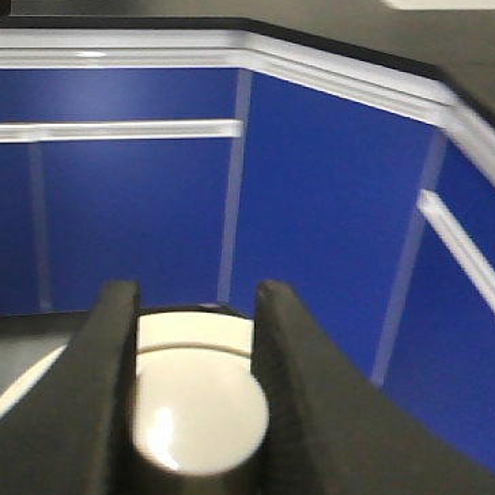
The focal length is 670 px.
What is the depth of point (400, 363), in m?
1.279
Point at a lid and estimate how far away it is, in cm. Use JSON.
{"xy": [193, 414], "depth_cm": 9.1}
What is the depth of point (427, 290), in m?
1.155
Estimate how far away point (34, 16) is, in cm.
115.1
